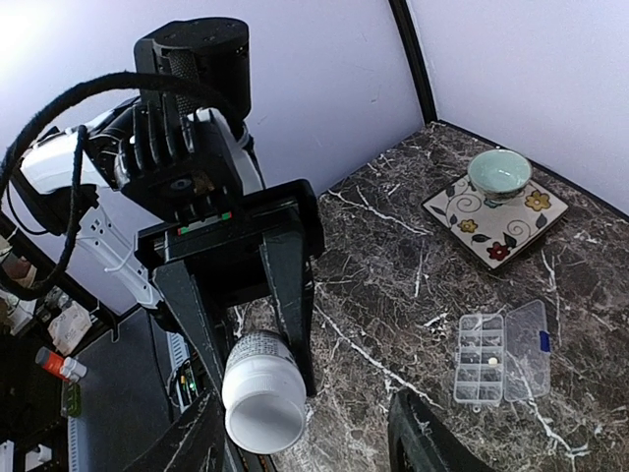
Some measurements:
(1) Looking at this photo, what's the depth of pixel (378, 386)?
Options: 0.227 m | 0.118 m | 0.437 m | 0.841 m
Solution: 0.437 m
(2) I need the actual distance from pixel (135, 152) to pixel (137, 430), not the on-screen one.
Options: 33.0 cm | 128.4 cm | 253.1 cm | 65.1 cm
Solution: 65.1 cm
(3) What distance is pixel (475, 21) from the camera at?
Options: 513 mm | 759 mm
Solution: 513 mm
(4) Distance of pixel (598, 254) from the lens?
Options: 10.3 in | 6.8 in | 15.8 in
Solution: 15.8 in
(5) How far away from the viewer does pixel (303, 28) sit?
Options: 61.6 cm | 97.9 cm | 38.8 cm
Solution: 61.6 cm
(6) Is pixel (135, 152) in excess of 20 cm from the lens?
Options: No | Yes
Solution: No
